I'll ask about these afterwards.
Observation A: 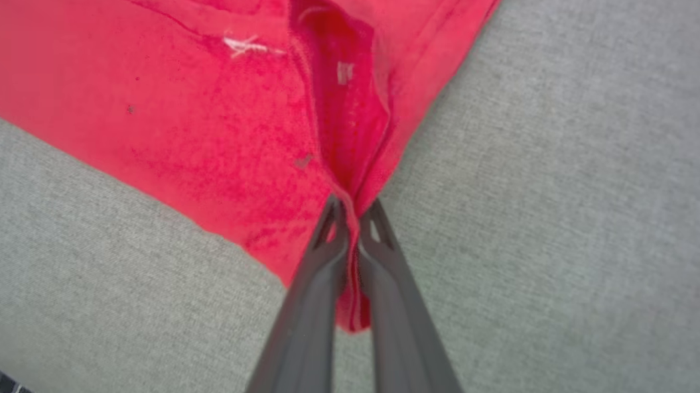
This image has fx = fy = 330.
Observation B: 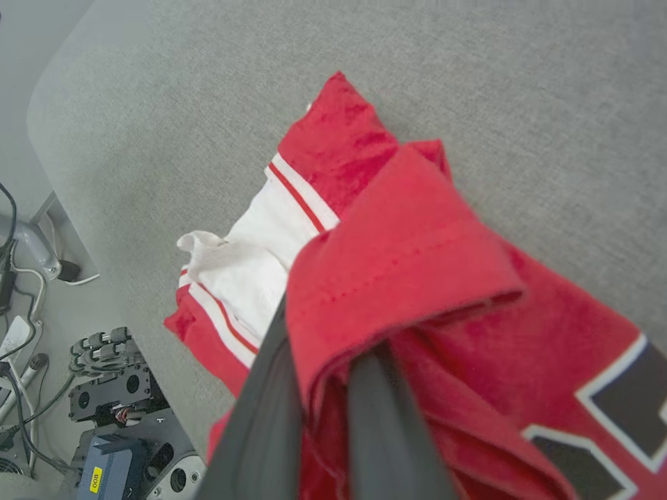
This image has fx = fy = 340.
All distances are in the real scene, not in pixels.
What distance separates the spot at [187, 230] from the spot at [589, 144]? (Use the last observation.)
Straight line: 242 millimetres.
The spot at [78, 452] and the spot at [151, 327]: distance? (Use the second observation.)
About 437 millimetres apart.
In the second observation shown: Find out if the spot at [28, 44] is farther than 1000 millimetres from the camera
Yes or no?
No.
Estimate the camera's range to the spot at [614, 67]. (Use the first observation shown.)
It's roughly 125 millimetres from the lens.
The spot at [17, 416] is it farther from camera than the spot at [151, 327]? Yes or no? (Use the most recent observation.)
Yes.
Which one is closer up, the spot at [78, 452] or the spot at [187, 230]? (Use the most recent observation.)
I'd say the spot at [187, 230].
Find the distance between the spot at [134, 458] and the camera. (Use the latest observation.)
Roughly 444 millimetres from the viewpoint.
